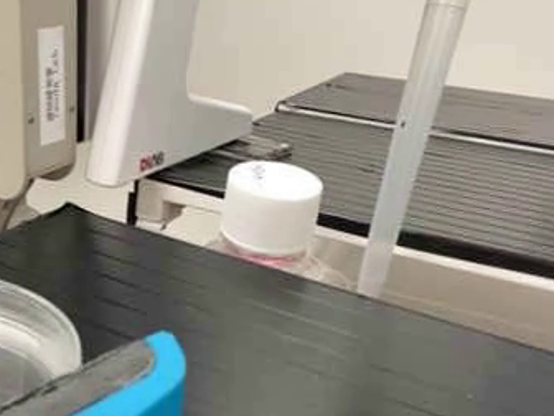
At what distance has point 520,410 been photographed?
7.89 inches

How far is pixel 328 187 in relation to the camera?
389mm

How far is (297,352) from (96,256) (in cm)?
9.2

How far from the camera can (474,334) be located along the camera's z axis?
23.9 cm

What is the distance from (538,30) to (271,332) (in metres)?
0.761

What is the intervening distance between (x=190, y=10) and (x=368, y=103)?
1.009ft

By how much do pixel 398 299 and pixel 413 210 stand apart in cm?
5.8

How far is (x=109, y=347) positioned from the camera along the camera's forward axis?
0.663 ft

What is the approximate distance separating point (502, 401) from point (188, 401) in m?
0.084

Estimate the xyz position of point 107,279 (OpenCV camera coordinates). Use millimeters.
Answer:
(-57, 24, 246)

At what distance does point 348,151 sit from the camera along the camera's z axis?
469mm

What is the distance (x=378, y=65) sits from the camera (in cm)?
95.3

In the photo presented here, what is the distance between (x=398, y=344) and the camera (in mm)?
225

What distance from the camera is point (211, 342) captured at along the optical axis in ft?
0.695

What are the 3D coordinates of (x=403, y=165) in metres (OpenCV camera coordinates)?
(0.047, -0.016, 0.292)

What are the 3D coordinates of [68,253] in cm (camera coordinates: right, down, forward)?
(-7.6, 1.6, 26.5)

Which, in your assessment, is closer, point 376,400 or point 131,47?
point 376,400

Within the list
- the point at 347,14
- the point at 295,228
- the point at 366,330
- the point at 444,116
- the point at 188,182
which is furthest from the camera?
the point at 347,14

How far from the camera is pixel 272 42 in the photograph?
989mm

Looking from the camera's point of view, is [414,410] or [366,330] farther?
[366,330]

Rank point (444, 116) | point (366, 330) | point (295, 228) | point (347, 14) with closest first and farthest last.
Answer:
point (366, 330)
point (295, 228)
point (444, 116)
point (347, 14)

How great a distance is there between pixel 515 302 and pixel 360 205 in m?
0.088
